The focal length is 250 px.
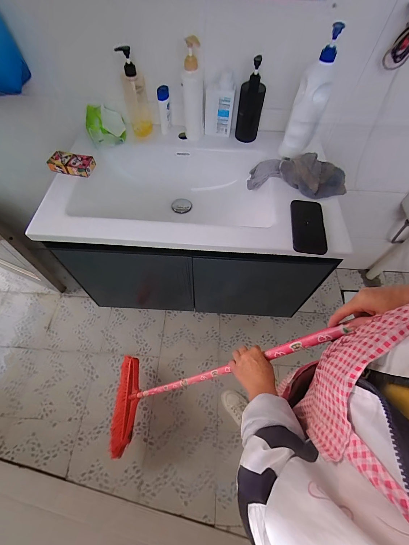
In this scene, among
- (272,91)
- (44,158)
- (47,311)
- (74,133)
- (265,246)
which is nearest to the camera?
(265,246)

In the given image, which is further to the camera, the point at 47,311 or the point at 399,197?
the point at 47,311

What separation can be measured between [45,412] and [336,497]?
128.6cm

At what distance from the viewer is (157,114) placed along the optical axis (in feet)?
2.570

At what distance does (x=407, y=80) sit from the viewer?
76.0 centimetres

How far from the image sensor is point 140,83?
71.0 cm

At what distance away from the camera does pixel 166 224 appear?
62.3 cm

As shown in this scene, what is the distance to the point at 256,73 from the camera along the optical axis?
0.684 meters

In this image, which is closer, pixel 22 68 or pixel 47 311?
pixel 22 68

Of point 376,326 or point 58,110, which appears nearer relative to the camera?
point 376,326

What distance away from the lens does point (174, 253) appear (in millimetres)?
648

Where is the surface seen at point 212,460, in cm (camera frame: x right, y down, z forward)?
(3.3, 80.2, 106.1)

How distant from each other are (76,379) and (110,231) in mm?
921

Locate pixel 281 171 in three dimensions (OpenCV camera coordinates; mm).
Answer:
(217, -284, 698)

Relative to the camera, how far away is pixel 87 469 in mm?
1012

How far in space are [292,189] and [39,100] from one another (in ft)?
2.730

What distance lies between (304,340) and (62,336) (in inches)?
49.08

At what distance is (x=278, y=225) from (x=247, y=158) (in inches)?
12.32

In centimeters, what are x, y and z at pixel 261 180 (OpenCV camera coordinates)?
(17.3, -28.0, 75.9)

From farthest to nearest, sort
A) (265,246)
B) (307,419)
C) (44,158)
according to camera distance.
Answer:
(44,158), (265,246), (307,419)

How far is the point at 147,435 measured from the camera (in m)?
1.086

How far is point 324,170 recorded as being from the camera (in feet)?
2.308

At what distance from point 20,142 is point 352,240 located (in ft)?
5.284
